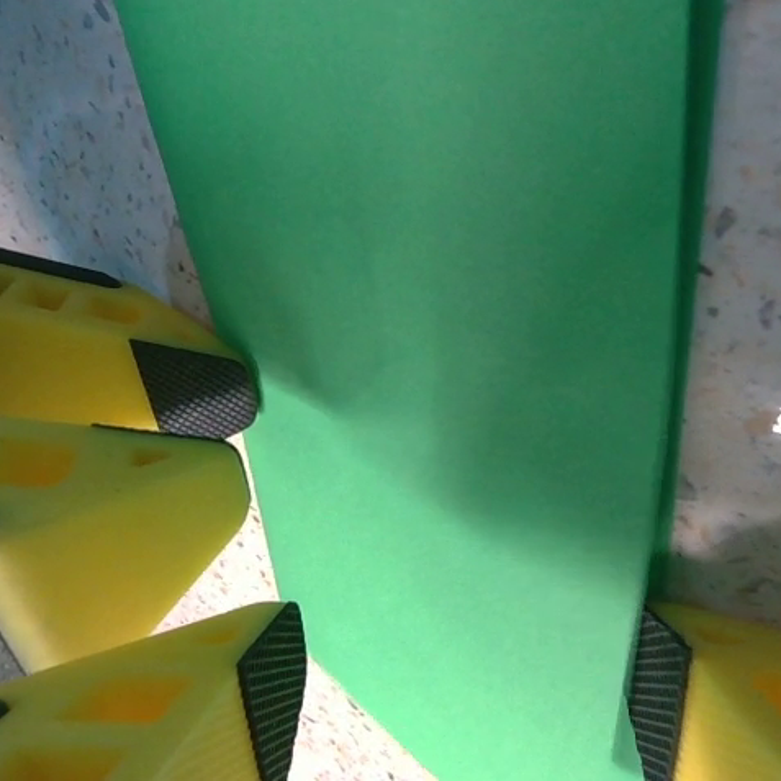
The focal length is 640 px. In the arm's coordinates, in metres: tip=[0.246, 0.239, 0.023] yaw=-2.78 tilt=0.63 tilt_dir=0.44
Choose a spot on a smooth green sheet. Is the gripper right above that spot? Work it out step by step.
Smooth green sheet: at (428, 187)
Spot straight below the gripper: (518, 572)
Offset right in the picture ≈ -0.015 m
Offset up in the picture ≈ 0.059 m
Picture right, in the arm's axes = (cos(yaw), sin(yaw)) = (cos(-2.78), sin(-2.78)) = (-0.935, -0.354)
Picture up, in the arm's axes = (-sin(yaw), cos(yaw)) = (0.354, -0.935)
Move = offset right * picture right + offset up * picture up = -0.015 * (-0.935, -0.354) + 0.059 * (0.354, -0.935) = (0.035, -0.050) m
Goal = tip + move = (0.246, 0.239) + (0.035, -0.050) = (0.281, 0.189) m
Distance to move = sqrt(0.035^2 + (-0.050)^2) = 0.061 m
Lined up (within 0.02 m)? 0.061 >= 0.02, so no
